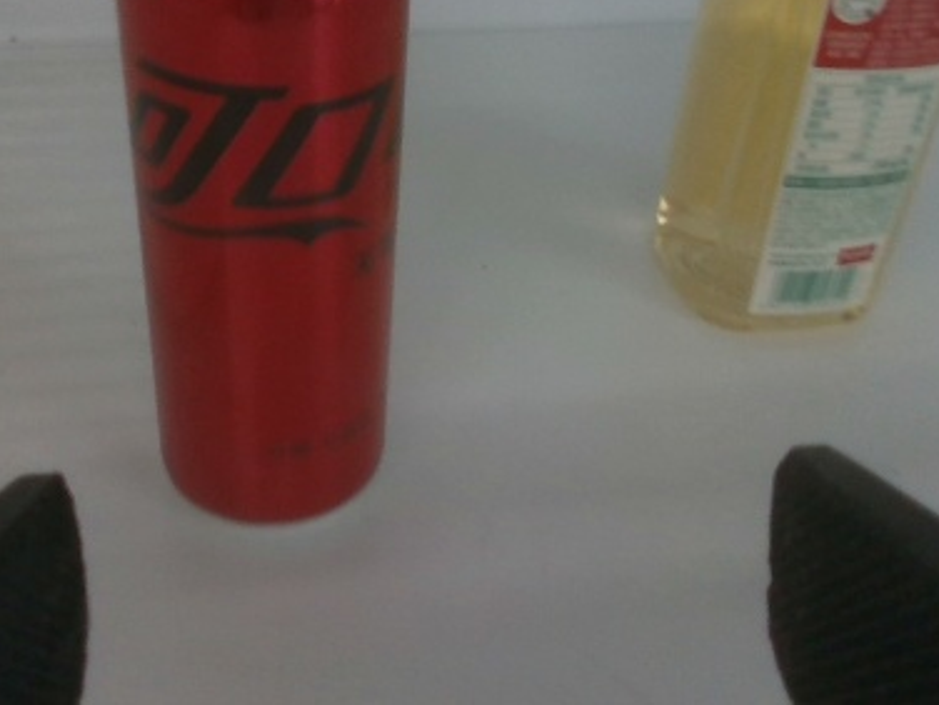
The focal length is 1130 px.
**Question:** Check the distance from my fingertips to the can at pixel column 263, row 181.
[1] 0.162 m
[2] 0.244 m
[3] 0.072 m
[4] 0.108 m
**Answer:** [4]

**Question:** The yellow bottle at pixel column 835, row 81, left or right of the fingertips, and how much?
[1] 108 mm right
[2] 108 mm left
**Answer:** [1]

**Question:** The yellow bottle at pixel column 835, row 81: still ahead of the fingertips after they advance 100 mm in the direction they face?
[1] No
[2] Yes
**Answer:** [2]

